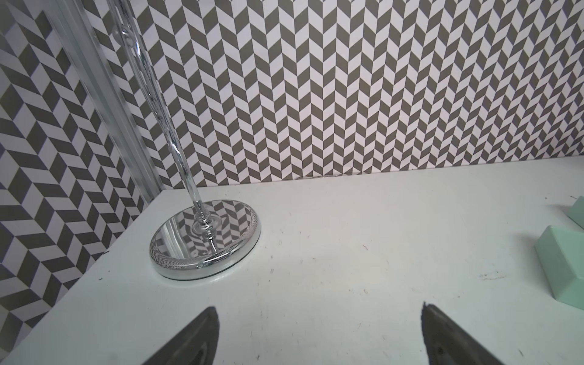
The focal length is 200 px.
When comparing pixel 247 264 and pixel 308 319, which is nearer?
pixel 308 319

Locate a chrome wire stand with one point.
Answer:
[205, 243]

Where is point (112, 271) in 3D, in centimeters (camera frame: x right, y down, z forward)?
(-25.4, 10.6, 27.5)

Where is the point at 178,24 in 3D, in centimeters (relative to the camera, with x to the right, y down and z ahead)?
(-20.7, -26.0, 34.4)

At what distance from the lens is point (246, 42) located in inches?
14.38

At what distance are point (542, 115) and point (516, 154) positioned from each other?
0.306ft

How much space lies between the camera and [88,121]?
0.353m

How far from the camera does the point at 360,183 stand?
417 mm

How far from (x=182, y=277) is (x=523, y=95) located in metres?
0.744

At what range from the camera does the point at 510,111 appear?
47.2cm

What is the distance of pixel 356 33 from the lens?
0.374 metres

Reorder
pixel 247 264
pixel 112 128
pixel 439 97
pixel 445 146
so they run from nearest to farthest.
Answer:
1. pixel 247 264
2. pixel 112 128
3. pixel 439 97
4. pixel 445 146

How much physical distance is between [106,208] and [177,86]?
25.0 centimetres

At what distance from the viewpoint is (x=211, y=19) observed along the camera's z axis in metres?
0.346

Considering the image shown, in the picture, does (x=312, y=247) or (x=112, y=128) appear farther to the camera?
(x=112, y=128)

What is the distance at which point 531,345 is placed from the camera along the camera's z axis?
18.1cm

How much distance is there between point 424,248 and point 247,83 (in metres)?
0.397

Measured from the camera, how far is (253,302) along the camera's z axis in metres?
0.228
